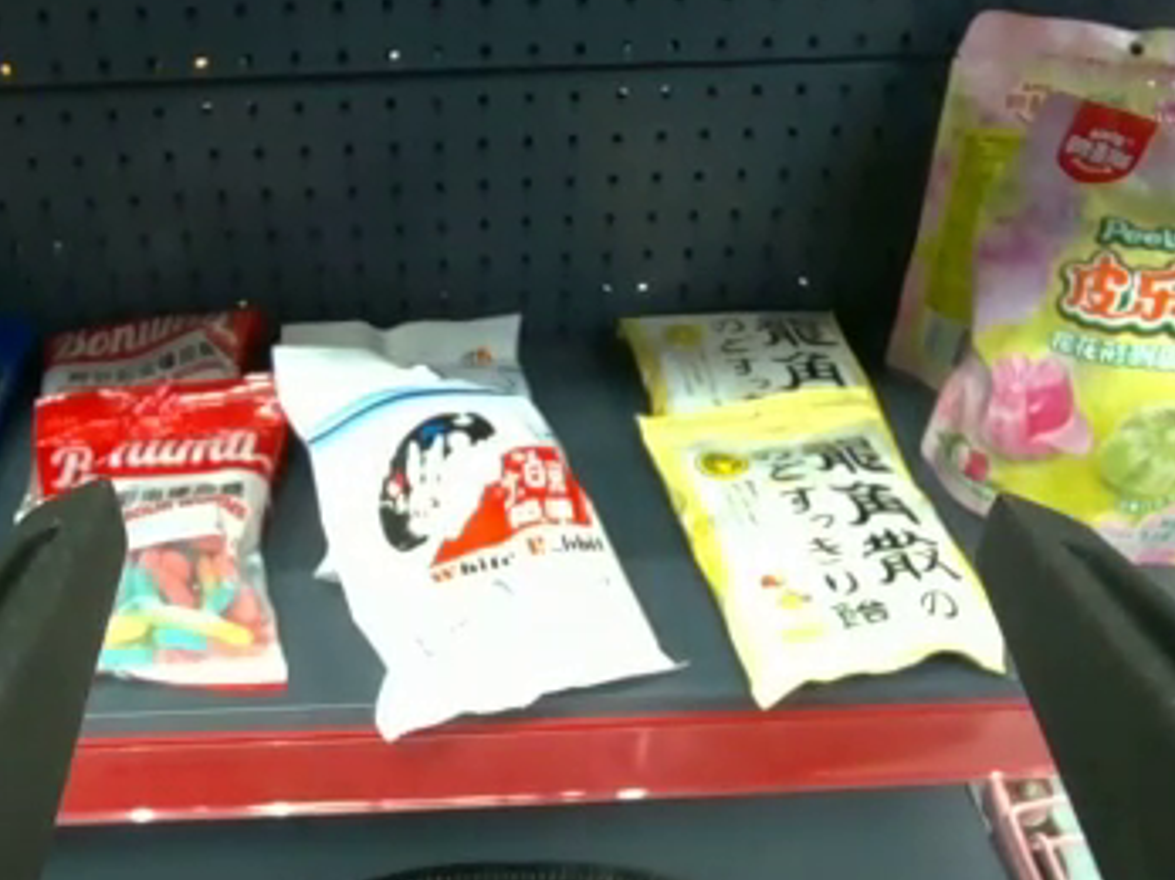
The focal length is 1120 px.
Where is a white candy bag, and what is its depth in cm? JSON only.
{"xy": [496, 610], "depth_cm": 45.7}
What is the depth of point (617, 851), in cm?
81.9
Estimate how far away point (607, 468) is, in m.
0.56
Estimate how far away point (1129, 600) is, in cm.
11.0
